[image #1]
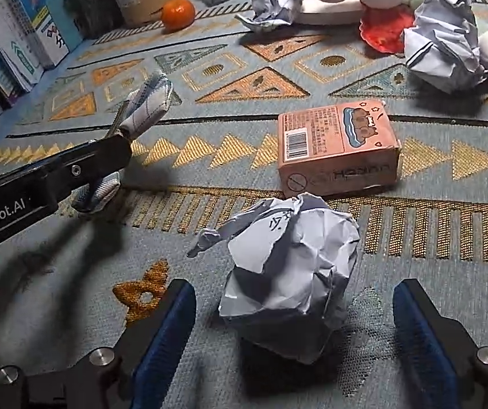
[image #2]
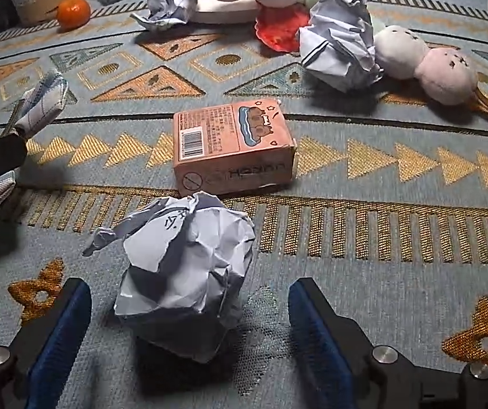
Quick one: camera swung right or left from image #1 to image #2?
right

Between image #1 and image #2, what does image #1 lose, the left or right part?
right

